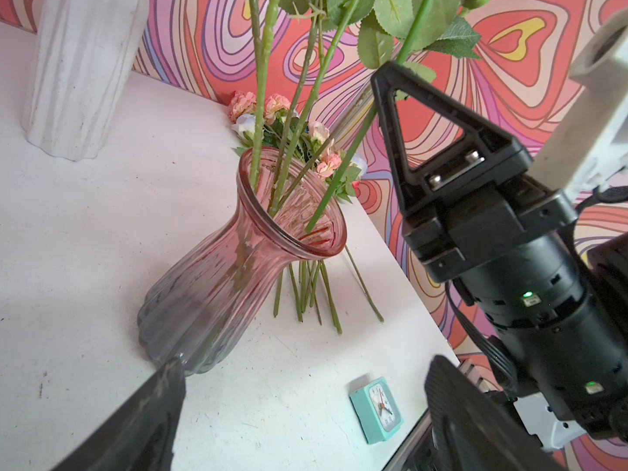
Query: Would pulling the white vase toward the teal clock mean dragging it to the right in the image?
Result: Yes
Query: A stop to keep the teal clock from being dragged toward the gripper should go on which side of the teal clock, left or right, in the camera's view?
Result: Left
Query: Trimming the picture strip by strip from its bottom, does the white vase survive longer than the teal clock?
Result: Yes
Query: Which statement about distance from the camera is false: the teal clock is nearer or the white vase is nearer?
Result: The teal clock is nearer
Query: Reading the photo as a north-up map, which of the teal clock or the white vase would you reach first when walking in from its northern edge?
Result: The white vase
